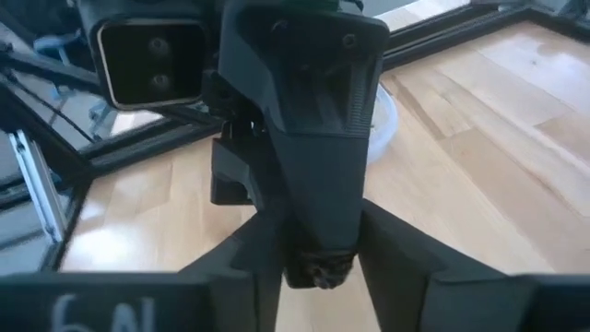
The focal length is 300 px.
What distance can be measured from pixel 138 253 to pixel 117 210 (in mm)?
97

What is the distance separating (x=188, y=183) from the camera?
407 millimetres

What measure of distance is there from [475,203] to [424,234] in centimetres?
24.3

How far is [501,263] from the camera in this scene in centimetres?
23.7

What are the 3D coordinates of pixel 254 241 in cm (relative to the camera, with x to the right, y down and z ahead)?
(-1.1, 1.8, 7.2)

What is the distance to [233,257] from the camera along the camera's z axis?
0.064m

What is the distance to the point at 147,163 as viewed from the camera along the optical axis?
1.528 ft

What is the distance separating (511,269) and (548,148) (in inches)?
5.69

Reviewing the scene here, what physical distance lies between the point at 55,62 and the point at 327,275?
1.457 ft

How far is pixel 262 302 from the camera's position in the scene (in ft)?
0.216

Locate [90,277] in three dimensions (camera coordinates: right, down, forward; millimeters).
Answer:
(-26, 14, 36)

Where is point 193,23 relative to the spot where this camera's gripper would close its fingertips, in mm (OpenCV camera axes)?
(-59, -83, 26)

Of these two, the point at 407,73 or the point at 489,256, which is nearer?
the point at 489,256

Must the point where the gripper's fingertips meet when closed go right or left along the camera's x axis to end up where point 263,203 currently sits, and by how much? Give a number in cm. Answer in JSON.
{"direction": "left", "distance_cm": 2.3}

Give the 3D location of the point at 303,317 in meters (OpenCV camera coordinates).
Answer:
(0.004, 0.128, 0.249)

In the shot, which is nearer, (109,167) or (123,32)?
(123,32)

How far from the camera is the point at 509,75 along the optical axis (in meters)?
0.384

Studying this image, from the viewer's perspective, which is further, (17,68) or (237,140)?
(17,68)

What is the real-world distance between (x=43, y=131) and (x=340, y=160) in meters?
0.492

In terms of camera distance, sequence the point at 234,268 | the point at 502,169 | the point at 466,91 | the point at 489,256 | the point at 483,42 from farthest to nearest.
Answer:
the point at 483,42
the point at 466,91
the point at 502,169
the point at 489,256
the point at 234,268

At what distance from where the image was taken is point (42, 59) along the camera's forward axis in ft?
1.178

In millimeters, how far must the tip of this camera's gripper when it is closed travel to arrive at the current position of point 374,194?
219

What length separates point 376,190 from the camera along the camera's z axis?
1.045 ft

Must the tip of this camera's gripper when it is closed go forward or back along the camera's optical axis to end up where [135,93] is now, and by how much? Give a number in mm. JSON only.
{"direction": "forward", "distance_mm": 33}

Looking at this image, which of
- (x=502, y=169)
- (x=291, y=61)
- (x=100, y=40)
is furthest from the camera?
(x=502, y=169)

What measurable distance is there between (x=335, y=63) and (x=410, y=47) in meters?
0.431

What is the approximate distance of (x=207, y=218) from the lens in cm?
35.4
